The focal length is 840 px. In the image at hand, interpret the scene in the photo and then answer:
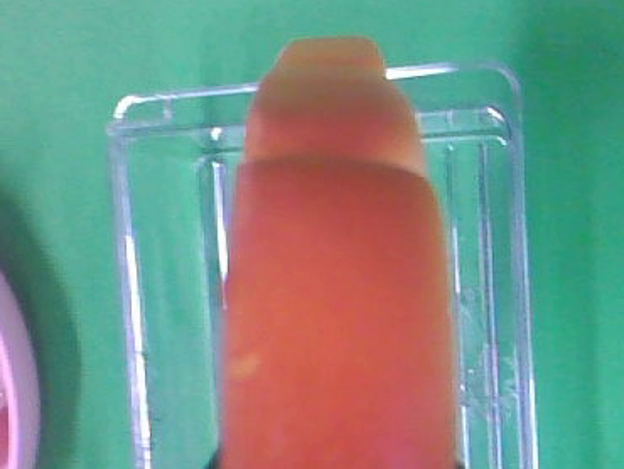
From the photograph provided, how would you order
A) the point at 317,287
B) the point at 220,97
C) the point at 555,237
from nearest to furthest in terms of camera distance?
the point at 317,287 → the point at 555,237 → the point at 220,97

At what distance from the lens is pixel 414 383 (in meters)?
0.068

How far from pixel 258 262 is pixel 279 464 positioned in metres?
0.017

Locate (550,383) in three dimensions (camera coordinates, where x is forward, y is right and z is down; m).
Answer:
(0.287, 0.082, 0.051)

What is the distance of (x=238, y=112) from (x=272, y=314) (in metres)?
0.255

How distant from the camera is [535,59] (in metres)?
0.280

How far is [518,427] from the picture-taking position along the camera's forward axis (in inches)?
11.43

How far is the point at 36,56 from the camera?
34.4cm

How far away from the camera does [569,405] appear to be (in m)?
0.286

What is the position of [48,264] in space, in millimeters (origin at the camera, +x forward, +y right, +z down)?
(352, -110, 12)

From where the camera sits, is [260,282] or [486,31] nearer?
[260,282]

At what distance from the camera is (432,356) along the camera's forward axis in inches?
2.75

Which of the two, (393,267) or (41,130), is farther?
(41,130)

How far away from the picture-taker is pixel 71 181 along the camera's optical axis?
1.130 ft

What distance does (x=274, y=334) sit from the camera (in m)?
0.069

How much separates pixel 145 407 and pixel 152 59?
0.138m

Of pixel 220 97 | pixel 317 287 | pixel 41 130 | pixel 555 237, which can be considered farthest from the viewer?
pixel 41 130

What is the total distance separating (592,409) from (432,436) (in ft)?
0.769

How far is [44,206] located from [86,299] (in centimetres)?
4.2

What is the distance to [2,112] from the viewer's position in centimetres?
35.2

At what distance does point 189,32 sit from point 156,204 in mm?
67

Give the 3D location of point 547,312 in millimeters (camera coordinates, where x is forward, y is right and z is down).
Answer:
(286, 80, 27)

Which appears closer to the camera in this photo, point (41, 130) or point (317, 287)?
point (317, 287)
